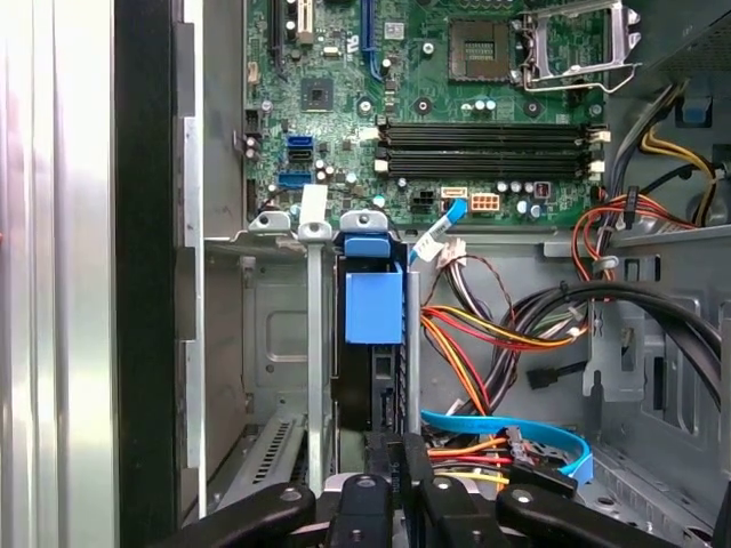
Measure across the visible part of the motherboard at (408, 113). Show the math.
Real span: about 24.4 cm
Opposite edges: (246, 113), (603, 113)
Span in pixels = 603 - 246 = 357 px
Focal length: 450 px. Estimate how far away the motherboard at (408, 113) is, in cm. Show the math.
Depth = focal length * real span / span in pixels = 450 * 24.4 / 357 = 30.8 cm
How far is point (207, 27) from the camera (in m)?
0.240
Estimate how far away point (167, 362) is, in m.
0.149
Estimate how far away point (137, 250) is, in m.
0.148
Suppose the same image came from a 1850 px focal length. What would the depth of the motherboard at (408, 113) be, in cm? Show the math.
Depth = focal length * real span / span in pixels = 1850 * 24.4 / 357 = 126.4 cm
